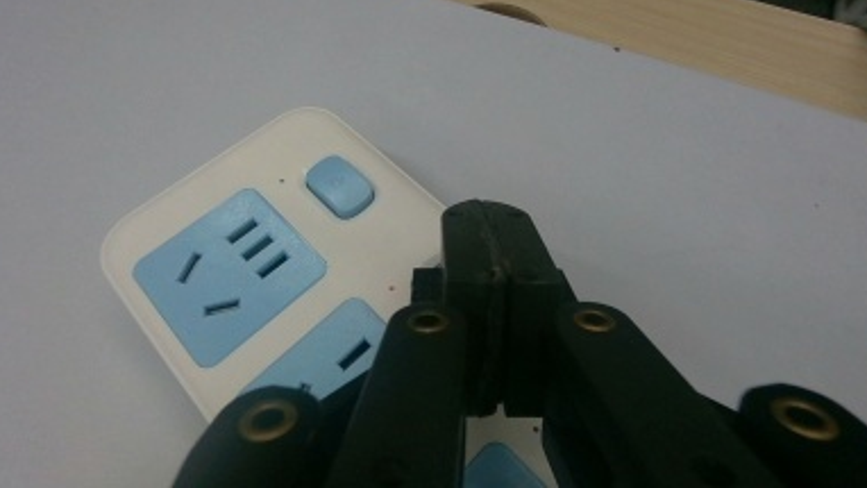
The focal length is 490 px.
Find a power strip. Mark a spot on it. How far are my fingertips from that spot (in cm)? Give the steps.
Where the fingertips would meet: pixel (475, 253), depth ≈ 11.2 cm
Power strip: pixel (259, 262), depth ≈ 11.5 cm
Forward = object depth - fingertip depth = 11.5 - 11.2 = 0.3 cm
Right of the fingertips ≈ -5.0 cm
Down from the fingertips ≈ 0.2 cm
Straight-line distance = sqrt(forward^2 + right^2 + down^2) = sqrt(0.3^2 + (-5.0)^2 + 0.2^2) = 5.0 cm
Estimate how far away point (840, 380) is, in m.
0.13
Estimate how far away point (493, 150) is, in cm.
17.2
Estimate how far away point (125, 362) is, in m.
0.13
